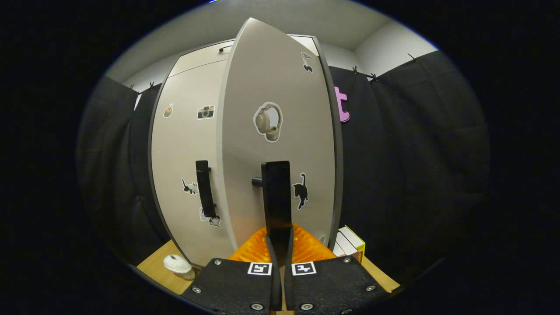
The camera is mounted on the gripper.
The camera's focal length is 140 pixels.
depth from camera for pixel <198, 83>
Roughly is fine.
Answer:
The estimated depth of pixel <198, 83> from the camera is 0.12 m.
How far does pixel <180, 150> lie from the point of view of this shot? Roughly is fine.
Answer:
Pixel <180, 150> lies at roughly 0.12 m from the camera.
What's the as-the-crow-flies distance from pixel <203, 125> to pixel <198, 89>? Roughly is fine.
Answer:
The distance of pixel <203, 125> from pixel <198, 89> is about 0.06 m.
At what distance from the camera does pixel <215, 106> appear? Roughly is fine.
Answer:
In camera coordinates, pixel <215, 106> has a depth of 0.12 m.
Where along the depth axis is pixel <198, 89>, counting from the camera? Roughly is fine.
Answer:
From the viewpoint of this photo, pixel <198, 89> is 0.12 m away.
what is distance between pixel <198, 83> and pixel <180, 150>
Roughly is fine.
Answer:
In the real scene, pixel <198, 83> and pixel <180, 150> are separated by 0.09 m, point to point.
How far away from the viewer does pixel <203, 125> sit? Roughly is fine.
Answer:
From the lens, pixel <203, 125> is about 0.12 m away.
